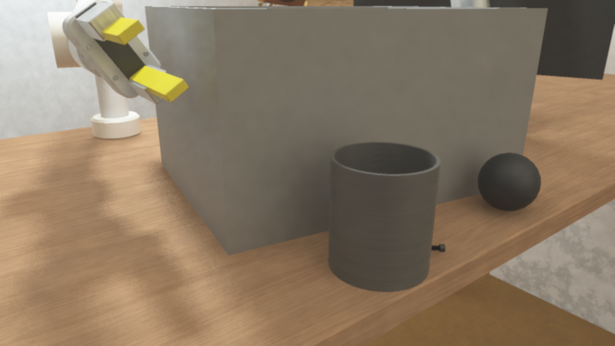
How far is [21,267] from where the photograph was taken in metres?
0.421

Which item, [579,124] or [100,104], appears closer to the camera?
[100,104]

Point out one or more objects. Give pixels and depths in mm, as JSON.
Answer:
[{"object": "ball", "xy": [509, 181], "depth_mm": 503}, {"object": "mug", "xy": [381, 214], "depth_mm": 364}]

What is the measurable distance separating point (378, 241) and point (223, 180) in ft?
0.482

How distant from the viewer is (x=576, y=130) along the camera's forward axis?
2.898 ft

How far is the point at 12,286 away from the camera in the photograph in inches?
15.44

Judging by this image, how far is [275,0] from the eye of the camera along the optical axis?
102.5cm

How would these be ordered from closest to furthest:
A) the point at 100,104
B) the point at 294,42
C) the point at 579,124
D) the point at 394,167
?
the point at 294,42 < the point at 394,167 < the point at 100,104 < the point at 579,124

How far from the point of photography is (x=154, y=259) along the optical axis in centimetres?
43.4

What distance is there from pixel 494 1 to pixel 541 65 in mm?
174

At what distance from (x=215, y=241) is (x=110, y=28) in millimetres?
217

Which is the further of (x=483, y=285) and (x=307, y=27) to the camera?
(x=483, y=285)

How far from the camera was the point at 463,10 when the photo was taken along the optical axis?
1.594 ft

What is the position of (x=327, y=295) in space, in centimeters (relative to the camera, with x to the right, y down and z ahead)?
(1.6, 10.0, 38.2)

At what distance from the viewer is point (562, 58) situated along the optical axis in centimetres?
98.9

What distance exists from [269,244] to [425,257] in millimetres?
152

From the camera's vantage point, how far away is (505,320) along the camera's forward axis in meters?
1.845

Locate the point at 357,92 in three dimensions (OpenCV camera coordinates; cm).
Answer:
(4.9, -7.8, 45.5)
